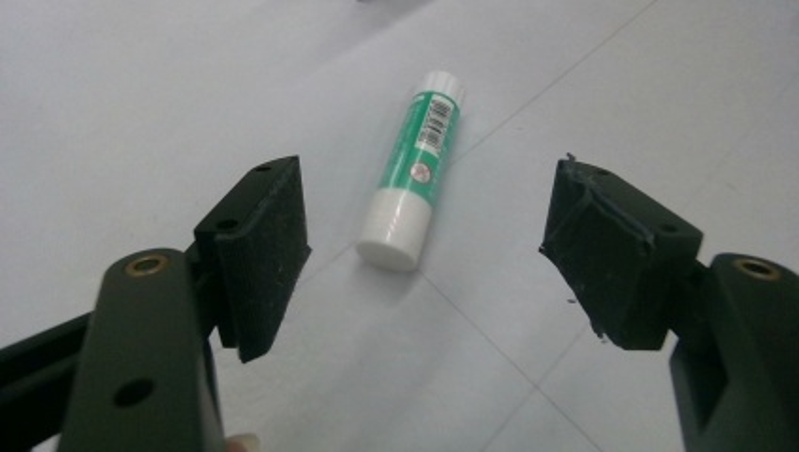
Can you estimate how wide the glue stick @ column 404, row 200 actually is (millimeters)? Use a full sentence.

The real-world width of the glue stick @ column 404, row 200 is close to 22 mm.

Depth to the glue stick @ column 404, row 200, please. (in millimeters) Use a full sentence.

The glue stick @ column 404, row 200 sits 162 mm from the camera.

